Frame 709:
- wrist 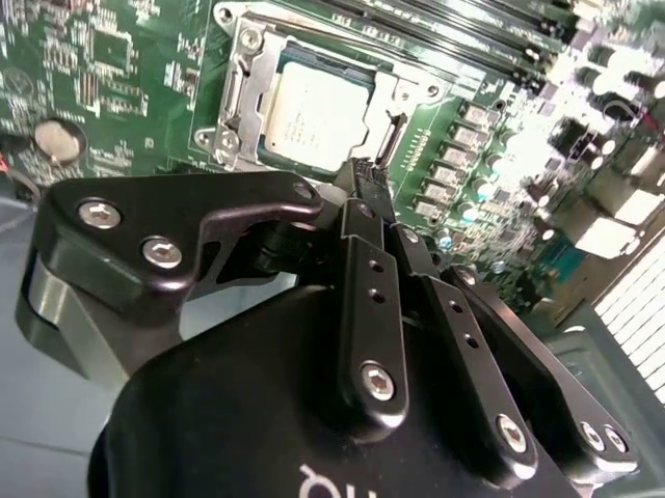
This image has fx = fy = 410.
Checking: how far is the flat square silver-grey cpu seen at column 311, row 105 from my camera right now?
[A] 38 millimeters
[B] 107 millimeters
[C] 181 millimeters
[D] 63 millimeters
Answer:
C
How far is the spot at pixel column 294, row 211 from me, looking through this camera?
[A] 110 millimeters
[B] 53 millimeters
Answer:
A
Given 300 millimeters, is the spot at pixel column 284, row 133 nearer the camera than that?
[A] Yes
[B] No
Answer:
A
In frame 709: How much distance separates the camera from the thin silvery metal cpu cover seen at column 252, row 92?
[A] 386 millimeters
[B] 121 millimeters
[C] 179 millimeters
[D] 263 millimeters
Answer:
C
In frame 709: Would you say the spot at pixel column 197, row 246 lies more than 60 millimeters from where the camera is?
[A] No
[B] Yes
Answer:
B
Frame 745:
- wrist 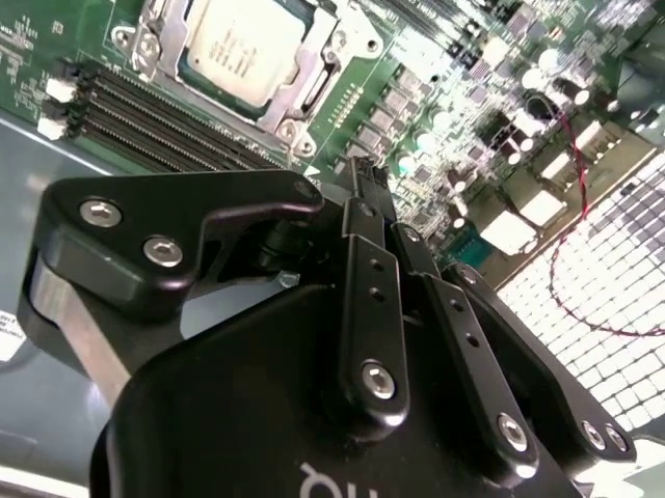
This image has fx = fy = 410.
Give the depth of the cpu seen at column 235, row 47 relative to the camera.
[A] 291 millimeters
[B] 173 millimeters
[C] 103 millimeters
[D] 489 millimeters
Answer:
B
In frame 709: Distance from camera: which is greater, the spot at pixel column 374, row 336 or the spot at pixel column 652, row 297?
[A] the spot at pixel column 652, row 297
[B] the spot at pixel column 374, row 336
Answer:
A
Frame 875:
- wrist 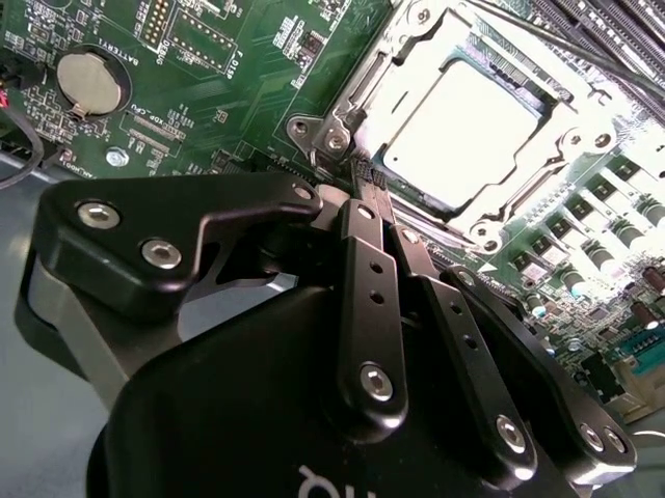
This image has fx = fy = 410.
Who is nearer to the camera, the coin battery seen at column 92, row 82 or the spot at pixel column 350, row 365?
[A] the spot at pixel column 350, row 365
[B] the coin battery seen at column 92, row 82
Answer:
A
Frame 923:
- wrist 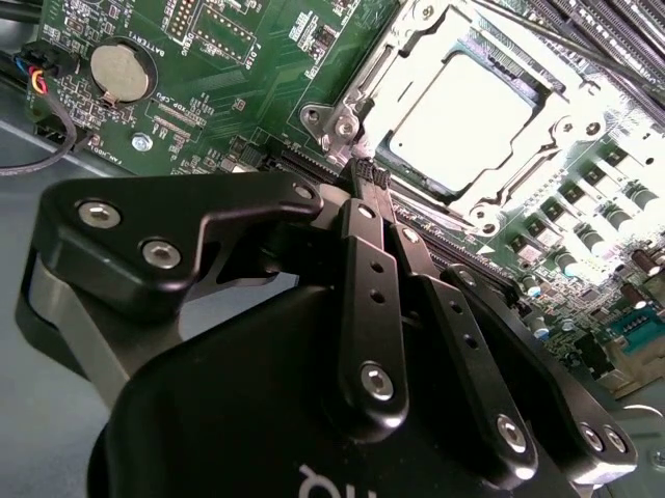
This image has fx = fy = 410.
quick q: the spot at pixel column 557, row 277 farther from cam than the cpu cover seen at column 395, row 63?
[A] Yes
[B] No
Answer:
A
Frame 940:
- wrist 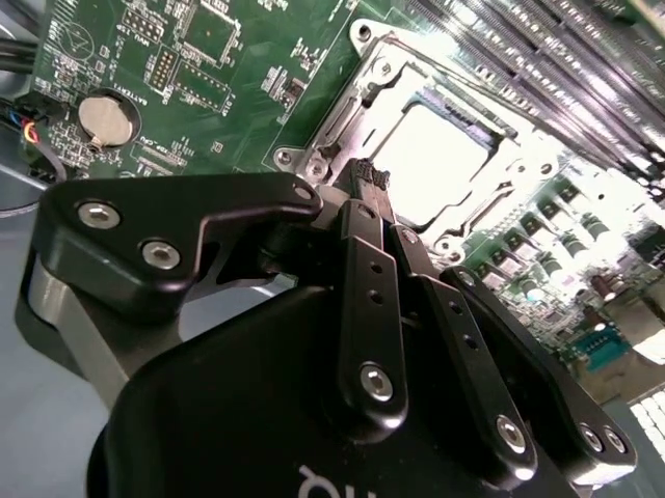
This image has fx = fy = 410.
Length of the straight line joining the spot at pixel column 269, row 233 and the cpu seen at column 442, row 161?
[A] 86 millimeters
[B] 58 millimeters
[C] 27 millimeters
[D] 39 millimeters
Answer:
A
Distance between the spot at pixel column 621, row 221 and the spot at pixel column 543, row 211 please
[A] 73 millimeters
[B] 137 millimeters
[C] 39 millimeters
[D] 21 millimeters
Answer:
C
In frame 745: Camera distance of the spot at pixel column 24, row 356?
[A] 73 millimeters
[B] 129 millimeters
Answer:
B
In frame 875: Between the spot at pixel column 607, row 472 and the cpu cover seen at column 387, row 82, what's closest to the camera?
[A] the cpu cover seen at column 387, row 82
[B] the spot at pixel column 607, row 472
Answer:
B
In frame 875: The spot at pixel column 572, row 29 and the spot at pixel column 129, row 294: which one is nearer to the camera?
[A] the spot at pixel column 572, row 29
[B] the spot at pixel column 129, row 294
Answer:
B
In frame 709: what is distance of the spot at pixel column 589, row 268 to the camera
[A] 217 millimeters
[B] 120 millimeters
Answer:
A
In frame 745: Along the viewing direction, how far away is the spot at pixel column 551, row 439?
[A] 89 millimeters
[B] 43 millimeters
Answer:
A
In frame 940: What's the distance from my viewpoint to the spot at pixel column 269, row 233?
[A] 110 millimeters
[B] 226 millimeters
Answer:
A
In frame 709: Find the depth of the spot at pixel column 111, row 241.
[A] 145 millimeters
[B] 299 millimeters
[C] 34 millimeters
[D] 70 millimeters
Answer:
D
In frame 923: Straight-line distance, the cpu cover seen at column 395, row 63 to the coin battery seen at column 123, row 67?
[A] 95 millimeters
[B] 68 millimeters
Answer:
A
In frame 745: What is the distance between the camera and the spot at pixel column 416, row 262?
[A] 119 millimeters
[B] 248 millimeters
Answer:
A
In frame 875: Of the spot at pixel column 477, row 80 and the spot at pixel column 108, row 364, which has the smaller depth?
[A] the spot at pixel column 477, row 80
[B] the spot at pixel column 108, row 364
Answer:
B
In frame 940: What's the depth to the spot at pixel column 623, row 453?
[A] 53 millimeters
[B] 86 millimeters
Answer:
B
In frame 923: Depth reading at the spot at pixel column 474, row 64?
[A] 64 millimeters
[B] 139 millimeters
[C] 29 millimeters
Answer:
B
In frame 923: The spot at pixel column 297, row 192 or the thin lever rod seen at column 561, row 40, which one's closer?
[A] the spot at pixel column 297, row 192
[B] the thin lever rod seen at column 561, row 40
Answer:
A
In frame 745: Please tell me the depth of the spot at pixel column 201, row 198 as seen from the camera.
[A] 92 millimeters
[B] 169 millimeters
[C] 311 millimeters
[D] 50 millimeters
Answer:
A
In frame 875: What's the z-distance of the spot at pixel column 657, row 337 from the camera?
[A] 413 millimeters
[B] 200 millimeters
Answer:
B
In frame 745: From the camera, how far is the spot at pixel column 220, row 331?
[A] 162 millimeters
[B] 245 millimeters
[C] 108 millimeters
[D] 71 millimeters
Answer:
D
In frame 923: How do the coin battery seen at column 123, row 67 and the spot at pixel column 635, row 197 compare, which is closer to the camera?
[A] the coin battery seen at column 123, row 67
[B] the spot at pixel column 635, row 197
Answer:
A
